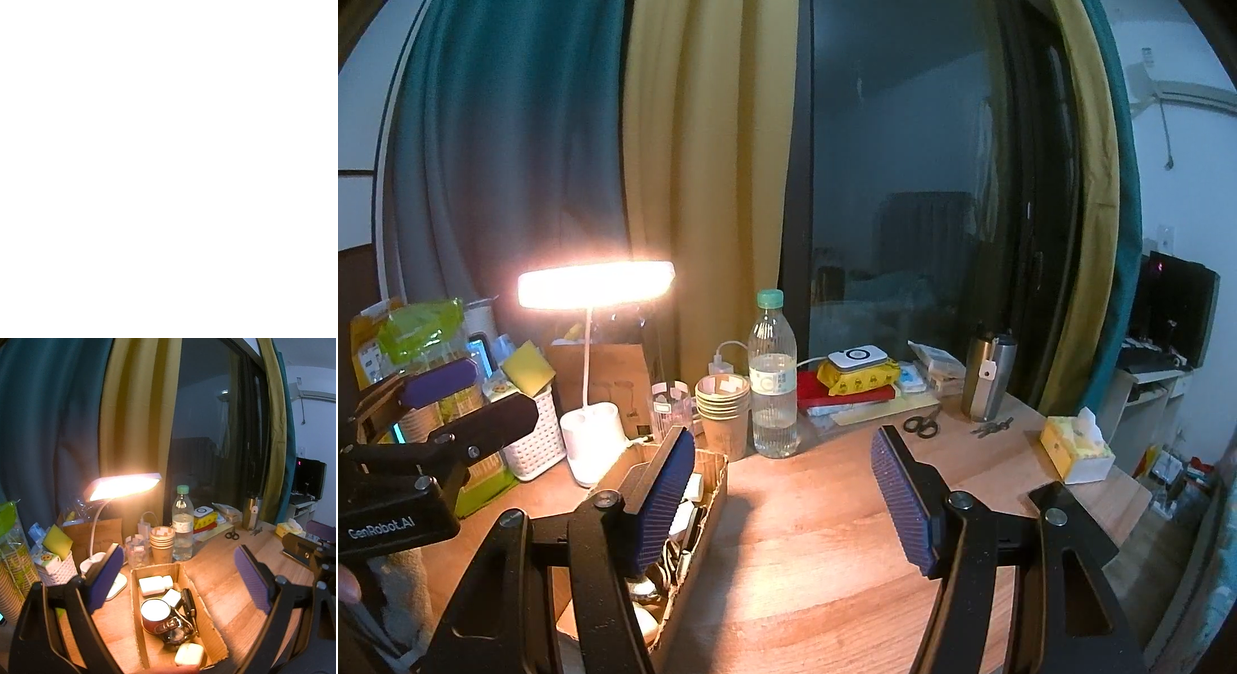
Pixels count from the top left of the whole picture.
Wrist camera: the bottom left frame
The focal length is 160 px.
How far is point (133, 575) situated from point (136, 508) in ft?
0.85

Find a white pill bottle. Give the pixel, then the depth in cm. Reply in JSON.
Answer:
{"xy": [154, 584], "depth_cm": 33.3}

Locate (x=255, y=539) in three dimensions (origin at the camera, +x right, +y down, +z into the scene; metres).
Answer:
(0.349, 0.136, 0.564)

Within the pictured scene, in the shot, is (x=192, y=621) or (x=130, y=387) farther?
(x=130, y=387)

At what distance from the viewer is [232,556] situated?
1.594 feet

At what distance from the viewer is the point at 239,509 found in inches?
48.62

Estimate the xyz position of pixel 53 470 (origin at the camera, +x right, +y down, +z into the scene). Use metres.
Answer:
(-0.337, -0.103, 0.371)

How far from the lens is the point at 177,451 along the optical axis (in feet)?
2.42

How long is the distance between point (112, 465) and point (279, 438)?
1203 mm

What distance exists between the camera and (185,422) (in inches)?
29.92

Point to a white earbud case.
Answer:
(189, 653)

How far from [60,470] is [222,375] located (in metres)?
1.37

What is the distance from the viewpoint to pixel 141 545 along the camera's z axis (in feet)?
1.30

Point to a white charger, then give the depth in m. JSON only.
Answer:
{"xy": [172, 597], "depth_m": 0.310}

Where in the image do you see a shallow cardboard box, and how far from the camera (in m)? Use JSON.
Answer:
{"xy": [202, 626], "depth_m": 0.229}

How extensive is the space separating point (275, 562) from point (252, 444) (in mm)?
994

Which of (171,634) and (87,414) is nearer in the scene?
(171,634)

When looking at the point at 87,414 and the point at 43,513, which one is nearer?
the point at 87,414

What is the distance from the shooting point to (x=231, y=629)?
0.776 feet

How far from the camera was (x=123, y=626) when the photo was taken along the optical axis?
25.3cm

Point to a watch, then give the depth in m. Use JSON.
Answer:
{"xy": [176, 635], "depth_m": 0.228}

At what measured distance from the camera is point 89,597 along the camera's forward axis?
0.226ft

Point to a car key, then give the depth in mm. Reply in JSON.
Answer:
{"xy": [188, 600], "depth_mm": 280}
